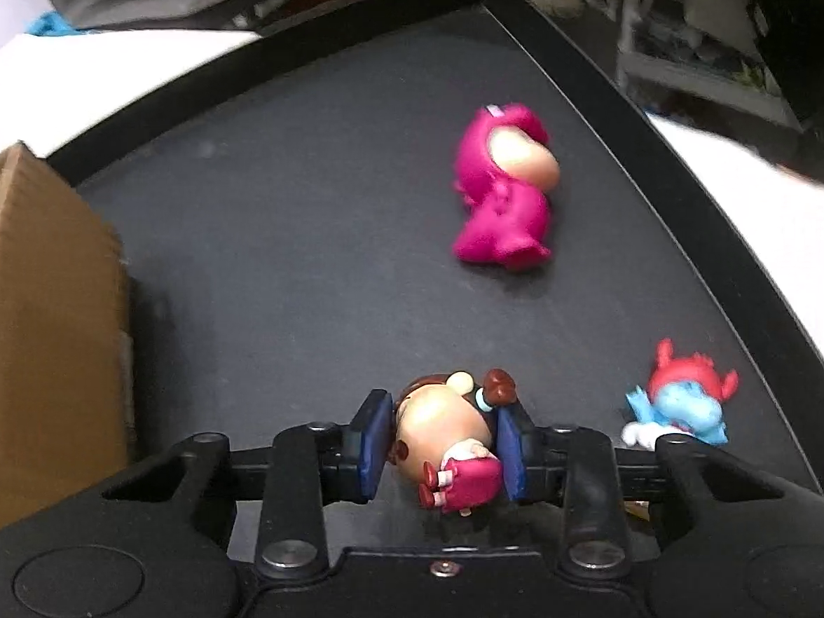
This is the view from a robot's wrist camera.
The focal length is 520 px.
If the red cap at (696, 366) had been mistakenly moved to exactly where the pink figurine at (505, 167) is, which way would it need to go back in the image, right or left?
right
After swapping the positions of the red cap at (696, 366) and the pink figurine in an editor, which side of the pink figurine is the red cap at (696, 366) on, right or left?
left
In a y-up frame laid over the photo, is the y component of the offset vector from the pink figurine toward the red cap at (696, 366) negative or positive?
negative
